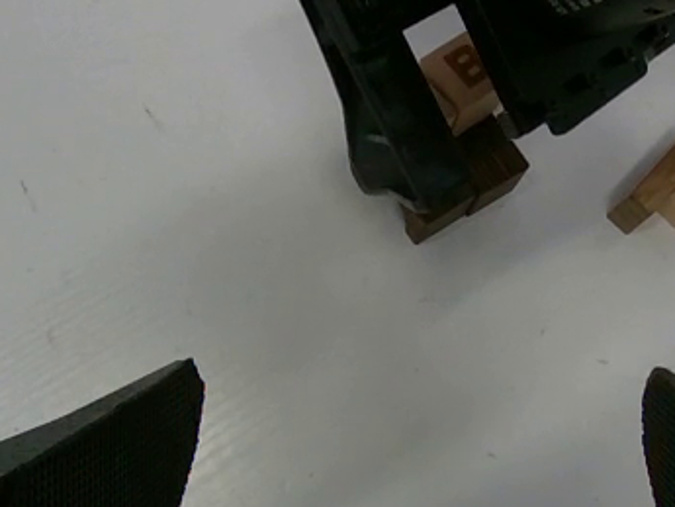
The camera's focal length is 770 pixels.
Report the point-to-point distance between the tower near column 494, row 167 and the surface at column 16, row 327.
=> 21.8 centimeters
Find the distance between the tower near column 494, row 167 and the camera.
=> 34.7 centimeters
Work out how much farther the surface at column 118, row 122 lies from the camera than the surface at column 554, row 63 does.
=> 14.7 centimeters
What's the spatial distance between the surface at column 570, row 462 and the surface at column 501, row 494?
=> 3.6 centimeters
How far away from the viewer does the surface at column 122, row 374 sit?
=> 33.9 centimeters
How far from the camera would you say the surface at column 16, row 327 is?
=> 34.3 centimeters
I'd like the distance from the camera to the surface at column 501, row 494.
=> 33.1 centimeters
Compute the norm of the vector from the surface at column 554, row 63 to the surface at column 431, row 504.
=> 19.6 centimeters
